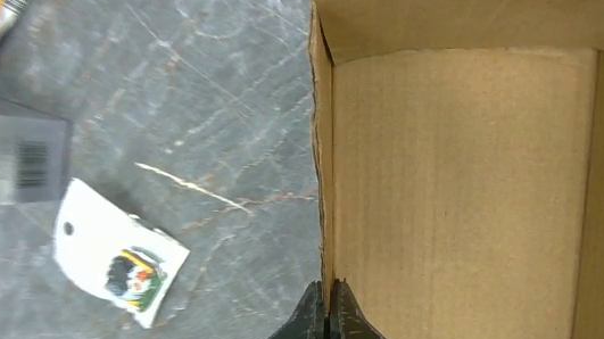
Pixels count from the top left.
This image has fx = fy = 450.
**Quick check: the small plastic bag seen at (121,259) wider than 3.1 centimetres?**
Yep

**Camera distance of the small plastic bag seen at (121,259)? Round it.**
Somewhere near 22 centimetres.

